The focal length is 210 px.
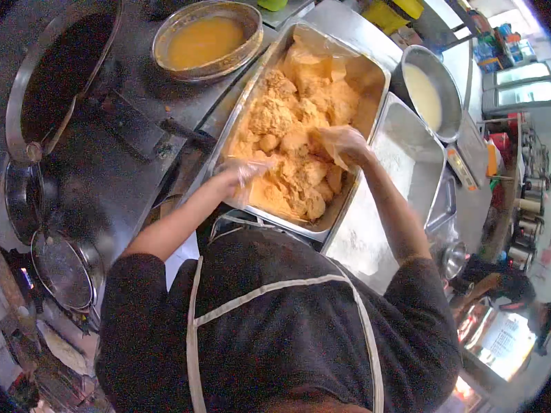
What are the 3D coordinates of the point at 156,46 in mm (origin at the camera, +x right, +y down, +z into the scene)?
(-302, -413, 359)

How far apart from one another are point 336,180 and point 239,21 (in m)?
0.516

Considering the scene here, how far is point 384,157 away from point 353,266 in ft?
1.192

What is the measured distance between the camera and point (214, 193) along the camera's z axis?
1.233 feet

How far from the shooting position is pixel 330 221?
0.497 meters

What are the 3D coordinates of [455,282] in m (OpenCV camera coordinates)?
(0.989, 0.421, 0.784)

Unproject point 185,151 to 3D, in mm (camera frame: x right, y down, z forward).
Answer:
(-246, -149, 525)

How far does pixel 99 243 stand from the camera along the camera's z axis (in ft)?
1.597

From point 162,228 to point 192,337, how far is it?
22.2 cm

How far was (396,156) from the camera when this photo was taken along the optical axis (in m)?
0.605

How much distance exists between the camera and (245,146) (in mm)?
528

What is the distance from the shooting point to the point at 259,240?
0.417 metres

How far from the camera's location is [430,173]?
651 mm

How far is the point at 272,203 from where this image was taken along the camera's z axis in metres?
0.528

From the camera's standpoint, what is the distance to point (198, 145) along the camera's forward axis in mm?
538
